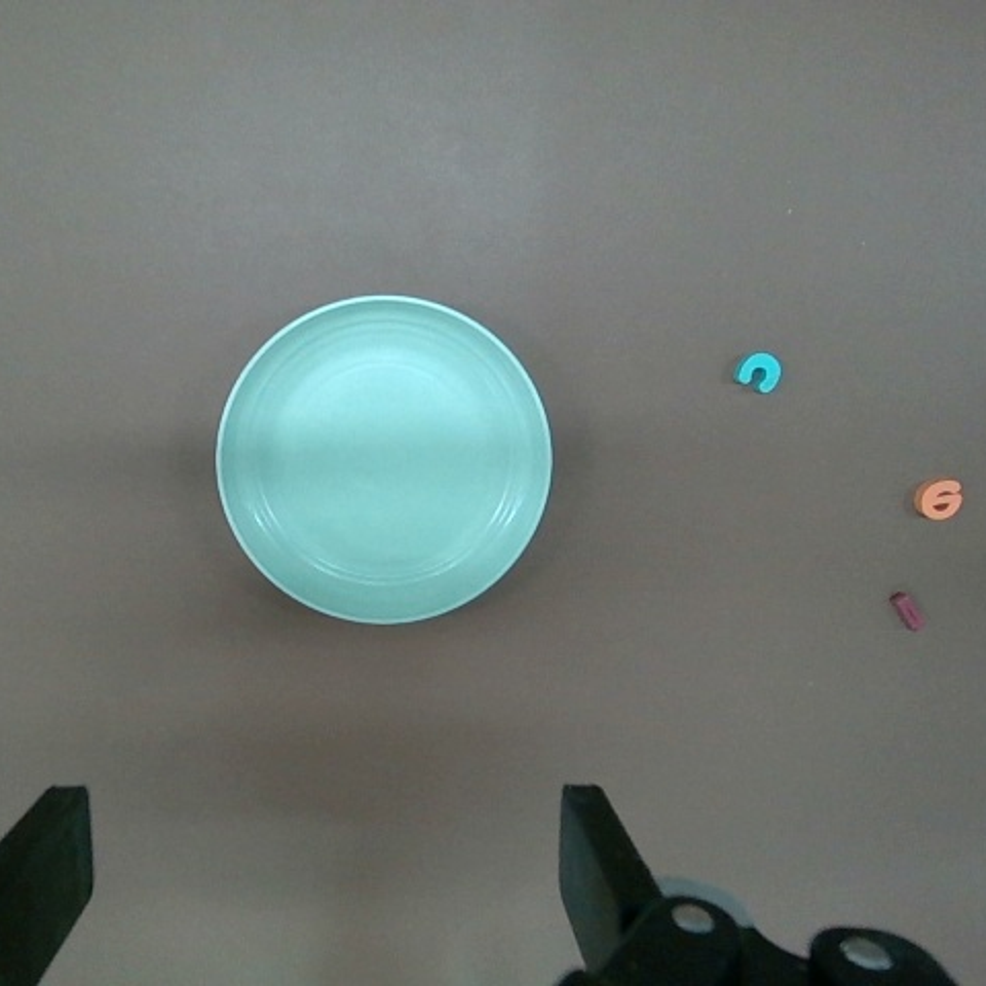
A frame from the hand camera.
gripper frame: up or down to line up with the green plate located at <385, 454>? You'd move up.
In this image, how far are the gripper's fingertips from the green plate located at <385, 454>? About 0.338 m straight-line.
